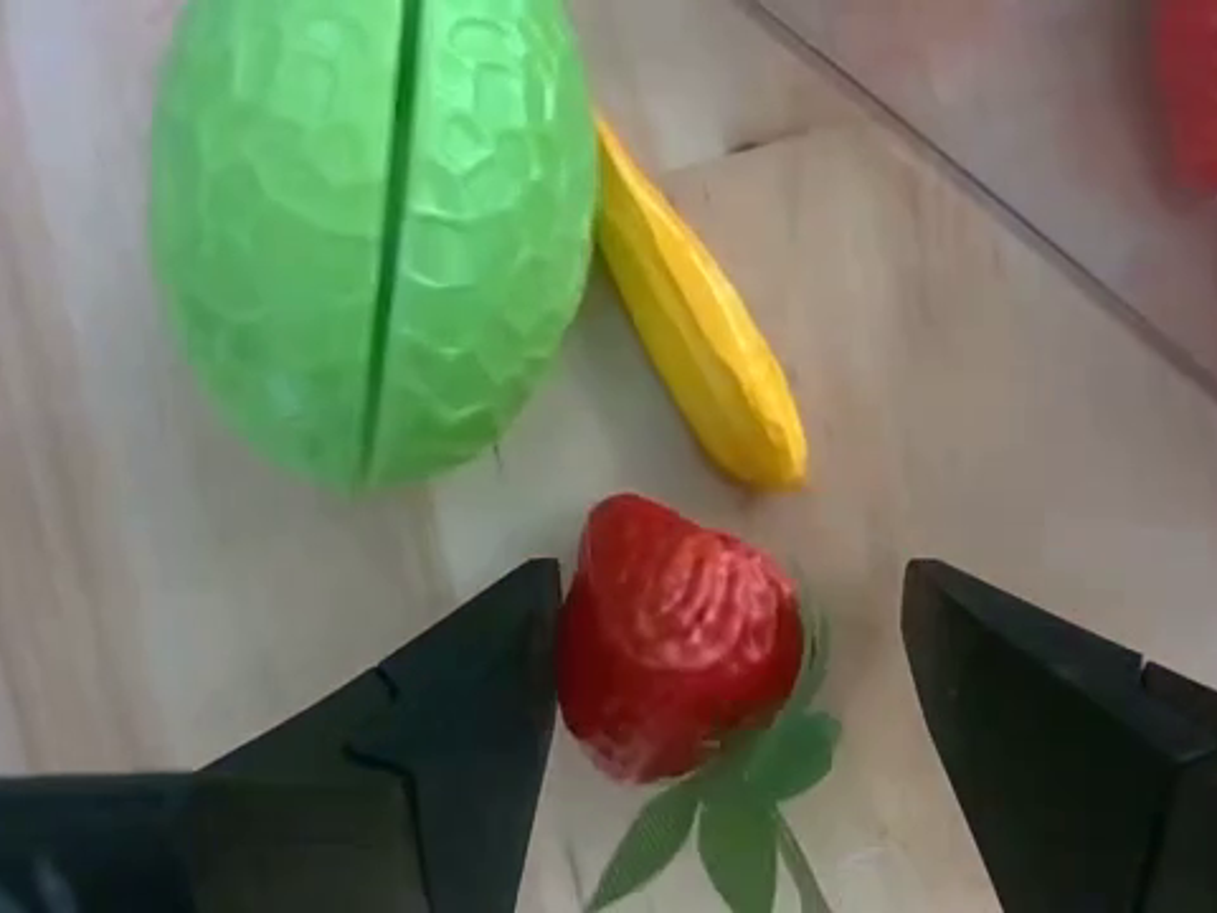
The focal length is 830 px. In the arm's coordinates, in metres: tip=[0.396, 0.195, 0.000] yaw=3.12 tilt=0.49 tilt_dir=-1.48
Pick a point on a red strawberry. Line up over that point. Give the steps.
Red strawberry: at (678, 665)
Going straight down, the gripper lands at: (755, 595)
Error right in the image ~ -0.009 m
Error up in the image ~ -0.007 m
Image right, in the arm's axes = (cos(yaw), sin(yaw)) = (cos(3.12), sin(3.12)) = (-1.000, 0.022)
Image up, in the arm's axes = (-sin(yaw), cos(yaw)) = (-0.022, -1.000)
Move = error right * image right + error up * image up = -0.009 * (-1.000, 0.022) + (-0.007) * (-0.022, -1.000) = (0.009, 0.007) m
Goal = tip + move = (0.396, 0.195) + (0.009, 0.007) = (0.405, 0.202) m
Length of the move = sqrt(0.009**2 + 0.007**2) = 0.011 m
Lined up to begin with (within 0.02 m)? 0.011 < 0.02, so yes
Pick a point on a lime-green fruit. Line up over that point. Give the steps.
Lime-green fruit: at (376, 229)
Going straight down, the gripper lands at: (755, 595)
Error right in the image ~ -0.036 m
Error up in the image ~ 0.035 m
Image right, in the arm's axes = (cos(yaw), sin(yaw)) = (cos(3.12), sin(3.12)) = (-1.000, 0.022)
Image up, in the arm's axes = (-sin(yaw), cos(yaw)) = (-0.022, -1.000)
Move = error right * image right + error up * image up = -0.036 * (-1.000, 0.022) + 0.035 * (-0.022, -1.000) = (0.035, -0.036) m
Goal = tip + move = (0.396, 0.195) + (0.035, -0.036) = (0.431, 0.159) m
Length of the move = sqrt(0.035**2 + (-0.036)**2) = 0.050 m
Lined up to begin with (within 0.02 m)? 0.050 >= 0.02, so no
